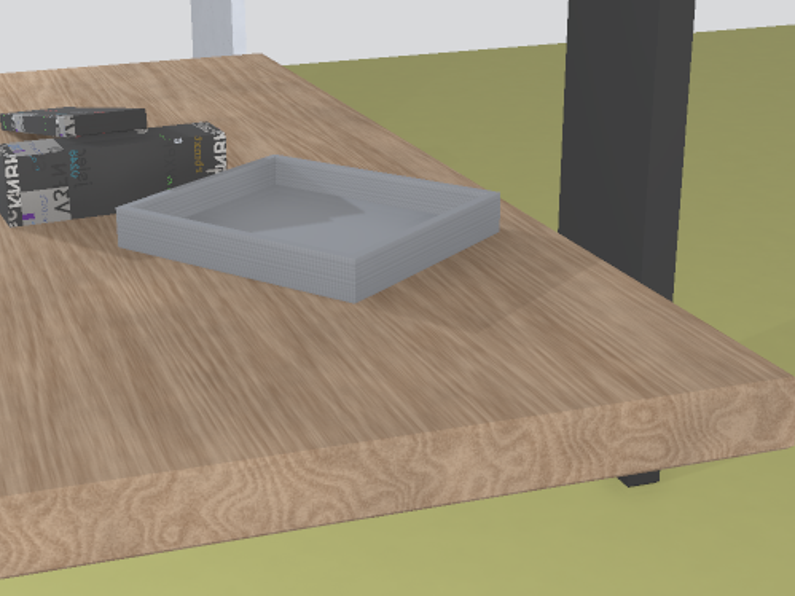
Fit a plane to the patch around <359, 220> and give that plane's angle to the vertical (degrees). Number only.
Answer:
90
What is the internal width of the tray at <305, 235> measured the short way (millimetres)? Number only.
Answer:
116
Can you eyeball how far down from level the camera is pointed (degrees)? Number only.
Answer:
20
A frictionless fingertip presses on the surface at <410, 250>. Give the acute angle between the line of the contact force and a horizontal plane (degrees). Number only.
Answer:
0
